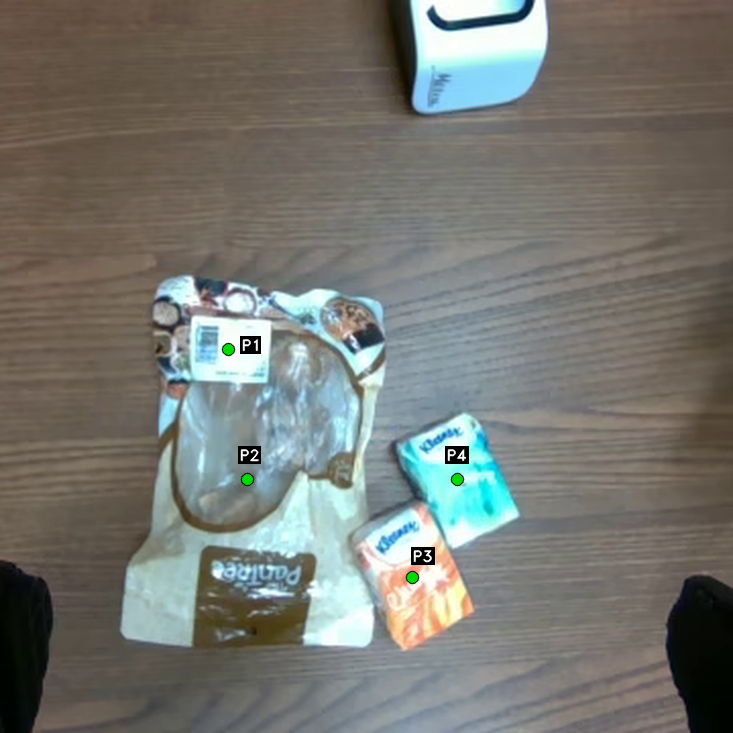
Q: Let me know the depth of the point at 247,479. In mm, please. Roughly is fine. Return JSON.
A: {"estimate_mm": 410}
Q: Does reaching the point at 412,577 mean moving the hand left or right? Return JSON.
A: {"estimate": "right"}
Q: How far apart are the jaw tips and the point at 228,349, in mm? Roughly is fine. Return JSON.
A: {"estimate_mm": 327}
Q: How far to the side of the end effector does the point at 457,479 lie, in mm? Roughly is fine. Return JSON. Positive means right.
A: {"right_mm": 62}
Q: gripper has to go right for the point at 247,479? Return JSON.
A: {"estimate": false}
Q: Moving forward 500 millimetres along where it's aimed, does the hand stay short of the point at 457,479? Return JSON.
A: {"estimate": false}
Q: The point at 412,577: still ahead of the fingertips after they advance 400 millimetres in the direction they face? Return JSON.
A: {"estimate": false}
